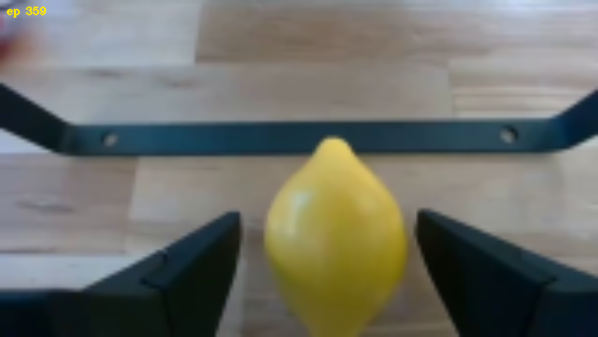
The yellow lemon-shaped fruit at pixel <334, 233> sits 1.2 inches from the gripper's fingertips.
